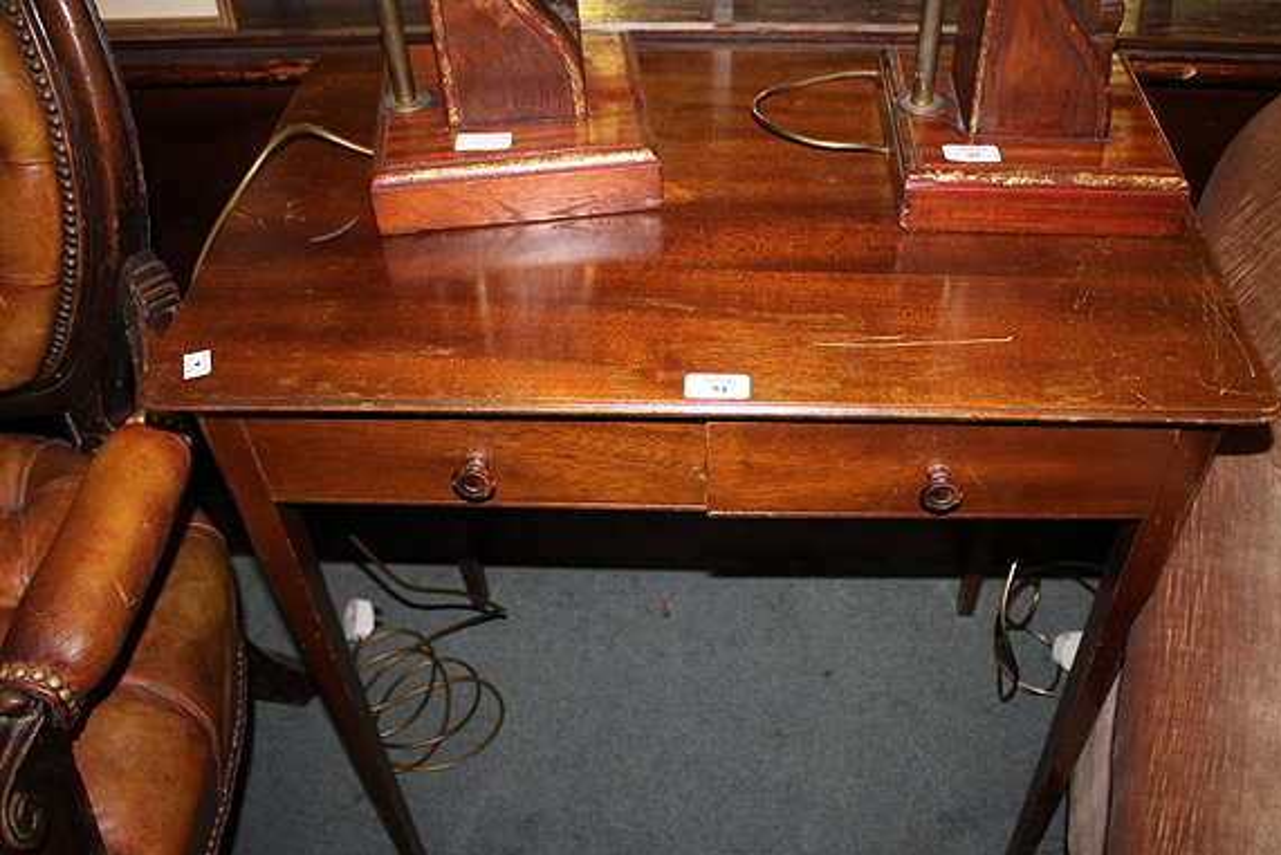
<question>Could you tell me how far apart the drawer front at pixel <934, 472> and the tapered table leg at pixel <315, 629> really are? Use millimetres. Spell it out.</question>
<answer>Five hundred nine millimetres</answer>
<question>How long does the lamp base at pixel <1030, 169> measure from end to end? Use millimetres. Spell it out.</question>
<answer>Two hundred twenty-four millimetres</answer>
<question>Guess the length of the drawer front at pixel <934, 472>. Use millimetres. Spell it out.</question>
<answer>Three hundred twenty-one millimetres</answer>
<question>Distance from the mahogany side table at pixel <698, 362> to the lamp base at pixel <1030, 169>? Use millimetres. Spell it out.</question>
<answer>Two hundred ninety-nine millimetres</answer>
